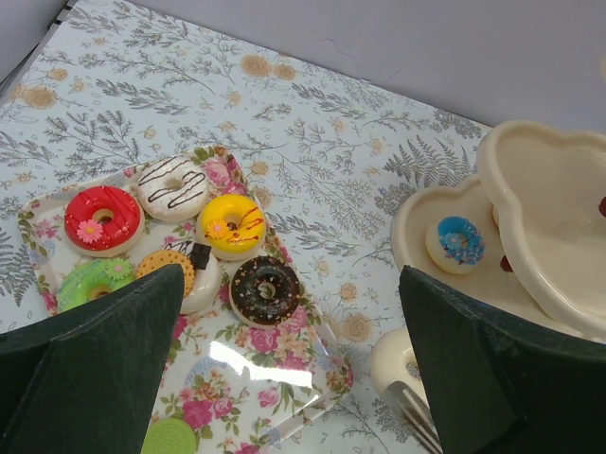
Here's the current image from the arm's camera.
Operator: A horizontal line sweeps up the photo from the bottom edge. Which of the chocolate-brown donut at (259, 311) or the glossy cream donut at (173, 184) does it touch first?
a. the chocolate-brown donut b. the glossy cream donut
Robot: a. the chocolate-brown donut
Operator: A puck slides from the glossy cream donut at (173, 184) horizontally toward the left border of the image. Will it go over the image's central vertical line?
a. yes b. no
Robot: b. no
